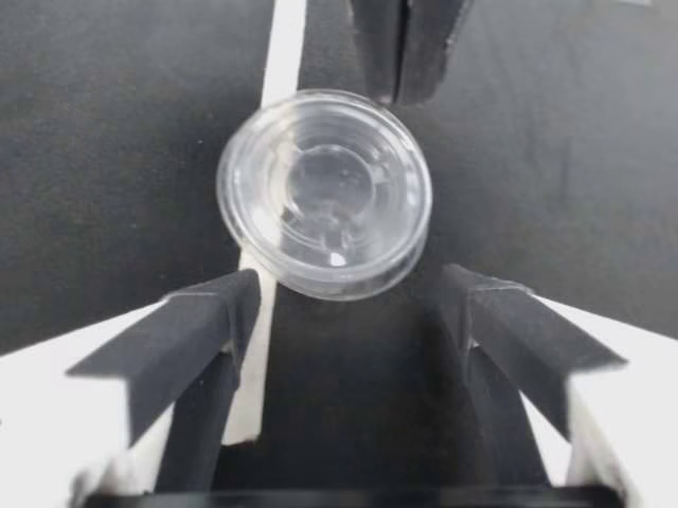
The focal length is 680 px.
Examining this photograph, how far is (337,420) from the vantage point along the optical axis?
0.512ft

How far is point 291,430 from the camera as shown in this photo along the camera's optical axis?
154 millimetres

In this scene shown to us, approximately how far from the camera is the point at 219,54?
0.189m

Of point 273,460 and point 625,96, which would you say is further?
point 625,96

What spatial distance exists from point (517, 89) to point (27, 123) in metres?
0.135

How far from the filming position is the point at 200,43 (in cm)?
18.9

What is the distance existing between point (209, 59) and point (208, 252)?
5.8cm

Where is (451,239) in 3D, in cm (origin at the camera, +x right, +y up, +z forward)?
(2.4, 0.3, 17.7)

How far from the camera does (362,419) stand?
0.514 feet

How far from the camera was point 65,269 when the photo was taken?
16.1cm

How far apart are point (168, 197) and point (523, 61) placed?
0.111 meters

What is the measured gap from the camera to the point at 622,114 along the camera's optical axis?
200mm

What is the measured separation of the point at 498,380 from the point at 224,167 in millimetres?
97

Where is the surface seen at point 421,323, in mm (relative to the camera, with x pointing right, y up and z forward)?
(15, -18, 168)

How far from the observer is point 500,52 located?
20.2 centimetres

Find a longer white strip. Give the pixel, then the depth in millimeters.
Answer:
[278,64], 190 millimeters
